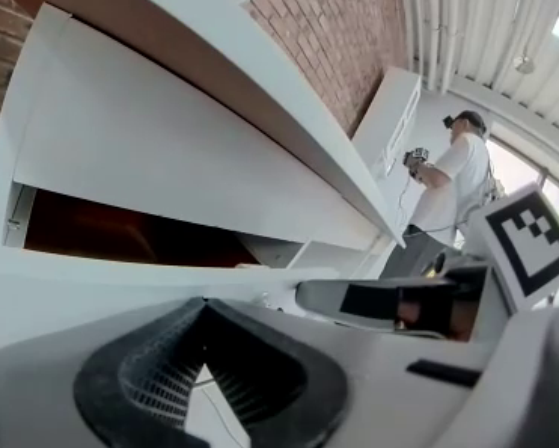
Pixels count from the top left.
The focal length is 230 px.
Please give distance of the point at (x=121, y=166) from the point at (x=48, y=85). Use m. It's about 0.052 m.
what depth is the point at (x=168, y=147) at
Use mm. It's about 103 mm away.
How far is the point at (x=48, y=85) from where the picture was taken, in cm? Looks like 4.6 cm.
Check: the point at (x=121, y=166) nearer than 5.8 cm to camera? No
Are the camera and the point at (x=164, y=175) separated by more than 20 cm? No
